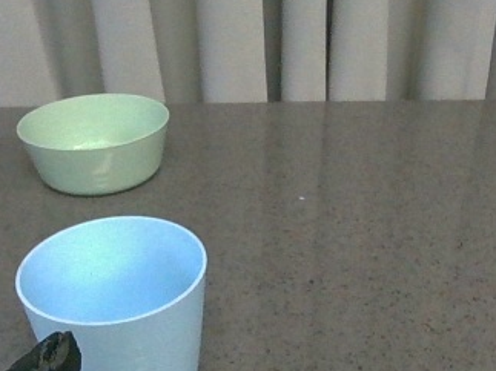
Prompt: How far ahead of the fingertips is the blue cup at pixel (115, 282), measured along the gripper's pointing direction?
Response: 0.158 metres.

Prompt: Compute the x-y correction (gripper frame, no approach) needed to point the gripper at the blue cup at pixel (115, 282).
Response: Left 0.076 metres, down 0.107 metres.

